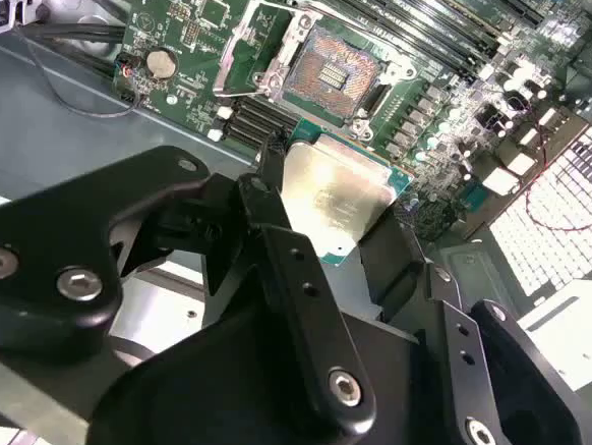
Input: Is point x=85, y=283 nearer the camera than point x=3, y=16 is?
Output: Yes
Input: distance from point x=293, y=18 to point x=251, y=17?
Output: 1.1 in
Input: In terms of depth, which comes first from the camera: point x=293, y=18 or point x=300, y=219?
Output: Point x=300, y=219
